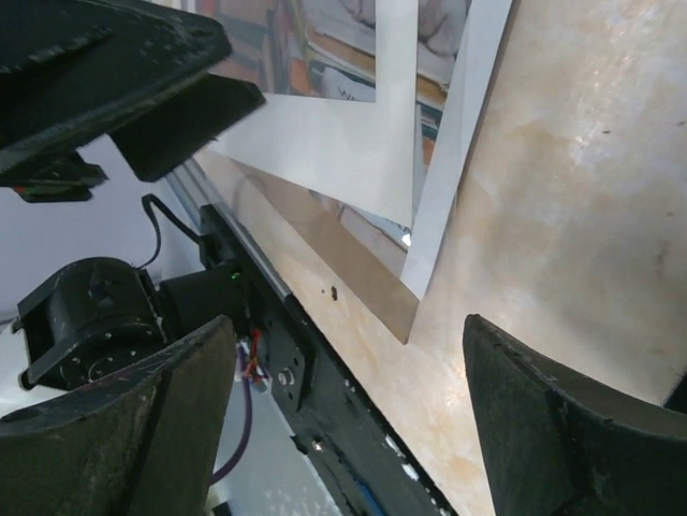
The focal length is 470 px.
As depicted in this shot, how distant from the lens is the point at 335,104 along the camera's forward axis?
225 millimetres

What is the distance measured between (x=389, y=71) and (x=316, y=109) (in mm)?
63

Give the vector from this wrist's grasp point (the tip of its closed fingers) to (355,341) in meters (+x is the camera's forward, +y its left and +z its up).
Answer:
(0.119, -0.005, -0.027)

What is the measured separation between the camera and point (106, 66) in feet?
0.480

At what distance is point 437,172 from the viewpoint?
0.585 feet

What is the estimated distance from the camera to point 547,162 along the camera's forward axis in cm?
14.0

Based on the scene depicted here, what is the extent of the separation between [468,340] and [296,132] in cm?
16.7

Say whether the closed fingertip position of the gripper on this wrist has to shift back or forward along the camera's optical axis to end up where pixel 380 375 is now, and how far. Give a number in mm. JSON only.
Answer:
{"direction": "forward", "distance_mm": 106}

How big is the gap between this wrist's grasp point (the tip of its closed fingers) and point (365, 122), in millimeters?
101

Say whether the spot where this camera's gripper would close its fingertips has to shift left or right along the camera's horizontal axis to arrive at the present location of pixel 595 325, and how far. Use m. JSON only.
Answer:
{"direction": "right", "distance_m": 0.076}

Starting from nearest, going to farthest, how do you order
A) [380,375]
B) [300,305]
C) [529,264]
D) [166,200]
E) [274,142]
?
[529,264], [380,375], [274,142], [300,305], [166,200]

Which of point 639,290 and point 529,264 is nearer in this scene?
point 639,290

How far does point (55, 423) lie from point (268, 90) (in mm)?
244

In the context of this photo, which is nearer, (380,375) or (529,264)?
(529,264)

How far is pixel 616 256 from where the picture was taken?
12.9cm

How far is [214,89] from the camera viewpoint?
0.239m

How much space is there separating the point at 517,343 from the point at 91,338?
26.3 cm

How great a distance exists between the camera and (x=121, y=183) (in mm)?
605

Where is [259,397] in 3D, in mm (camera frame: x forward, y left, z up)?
(434, 78, -129)

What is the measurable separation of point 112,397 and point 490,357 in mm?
87

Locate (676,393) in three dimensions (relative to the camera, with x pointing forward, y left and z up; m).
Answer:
(0.122, -0.091, -0.037)

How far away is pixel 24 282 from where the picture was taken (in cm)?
60.2

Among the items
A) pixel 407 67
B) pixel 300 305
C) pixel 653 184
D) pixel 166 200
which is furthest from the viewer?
pixel 166 200

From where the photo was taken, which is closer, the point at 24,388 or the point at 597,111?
the point at 597,111

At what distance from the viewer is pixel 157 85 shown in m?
0.148

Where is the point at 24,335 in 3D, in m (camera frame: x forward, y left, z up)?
(0.309, 0.209, -0.051)

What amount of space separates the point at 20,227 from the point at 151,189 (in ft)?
0.506
